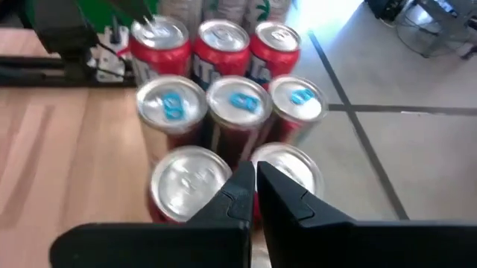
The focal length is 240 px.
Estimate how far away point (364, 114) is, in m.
1.859
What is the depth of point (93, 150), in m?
0.439
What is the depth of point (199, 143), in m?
0.210
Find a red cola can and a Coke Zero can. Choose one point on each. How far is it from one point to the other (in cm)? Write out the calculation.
Red cola can: at (220, 59), depth ≈ 25.4 cm
Coke Zero can: at (169, 96), depth ≈ 18.6 cm
Offset across the image ≈ 5.9 cm
Depth offset = 25.4 − 18.6 = 6.8 cm
Distance = √(offset across the image² + depth offset²) = √(5.9² + 6.8²) = 9.0 cm
